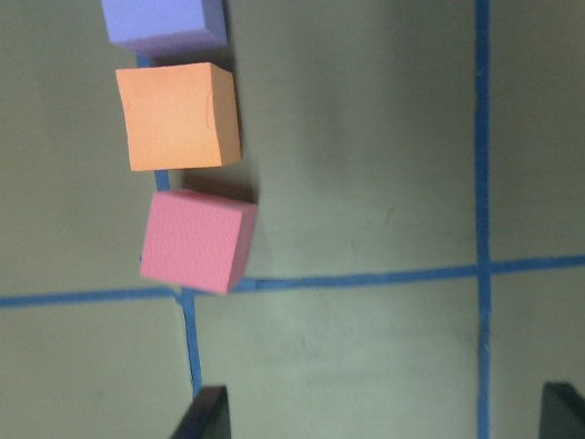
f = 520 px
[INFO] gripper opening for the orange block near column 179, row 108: 2.9 inches
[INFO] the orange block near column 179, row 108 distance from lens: 12.6 inches
